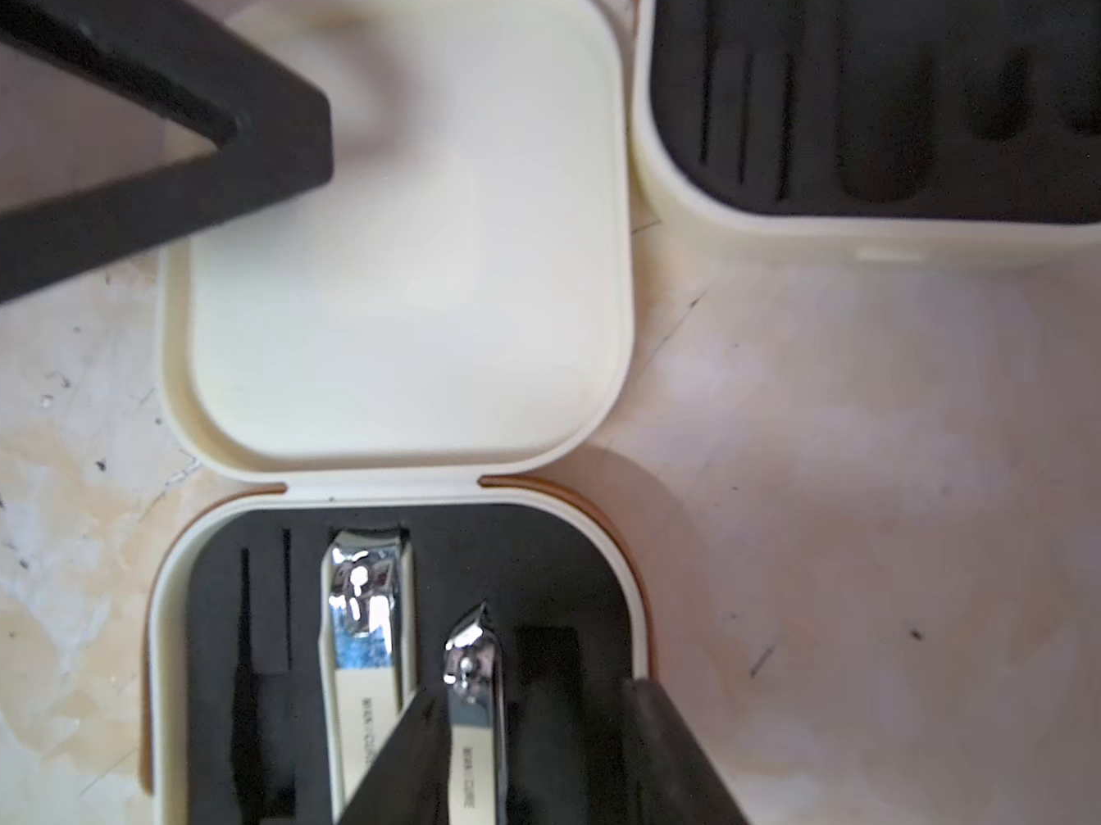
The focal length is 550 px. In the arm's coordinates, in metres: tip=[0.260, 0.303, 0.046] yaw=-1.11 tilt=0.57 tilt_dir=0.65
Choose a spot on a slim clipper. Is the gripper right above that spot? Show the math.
Slim clipper: at (475, 745)
Where the gripper would land: (542, 684)
Error right in the image ≈ -0.015 m
Error up in the image ≈ -0.012 m
Image right, in the arm's axes = (cos(yaw), sin(yaw)) = (cos(-1.11), sin(-1.11)) = (0.445, -0.896)
Image up, in the arm's axes = (-sin(yaw), cos(yaw)) = (0.896, 0.445)
Move = error right · image right + error up · image up = -0.015 · (0.445, -0.896) + (-0.012) · (0.896, 0.445) = (-0.017, 0.008) m
Target = tip + move = (0.260, 0.303) + (-0.017, 0.008) = (0.243, 0.311) m
Distance to move = √((-0.017)² + 0.008²) = 0.019 m
Lined up (within 0.02 m)? 0.019 < 0.02, so yes
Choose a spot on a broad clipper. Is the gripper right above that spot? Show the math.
Broad clipper: at (363, 617)
Where the gripper would land: (542, 684)
Error right in the image ≈ -0.039 m
Error up in the image ≈ 0.013 m
Image right, in the arm's axes = (cos(yaw), sin(yaw)) = (cos(-1.11), sin(-1.11)) = (0.445, -0.896)
Image up, in the arm's axes = (-sin(yaw), cos(yaw)) = (0.896, 0.445)
Move = error right · image right + error up · image up = -0.039 · (0.445, -0.896) + 0.013 · (0.896, 0.445) = (-0.006, 0.041) m
Target = tip + move = (0.260, 0.303) + (-0.006, 0.041) = (0.254, 0.344) m
Distance to move = √((-0.006)² + 0.041²) = 0.041 m
Lined up (within 0.02 m)? 0.041 ≥ 0.02, so no
